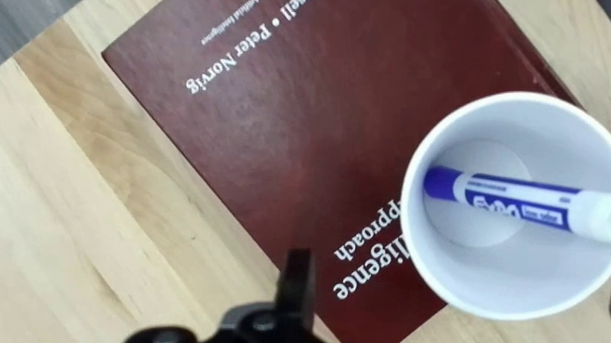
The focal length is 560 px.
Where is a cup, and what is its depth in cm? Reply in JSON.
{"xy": [516, 284], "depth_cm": 23.6}
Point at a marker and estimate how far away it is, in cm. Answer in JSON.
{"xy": [506, 200], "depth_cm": 21.4}
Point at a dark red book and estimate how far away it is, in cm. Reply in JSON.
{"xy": [297, 106], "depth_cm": 31.9}
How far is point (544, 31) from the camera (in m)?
0.347
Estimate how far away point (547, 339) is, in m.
0.363
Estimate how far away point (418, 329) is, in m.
0.365
